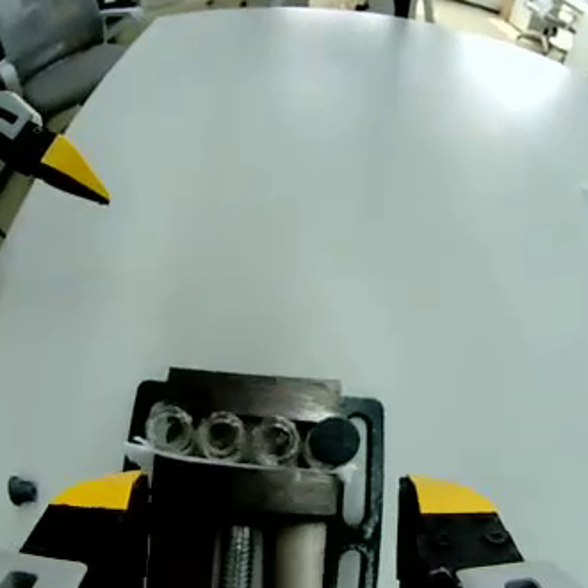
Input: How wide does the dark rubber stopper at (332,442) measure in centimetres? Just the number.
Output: 1.9
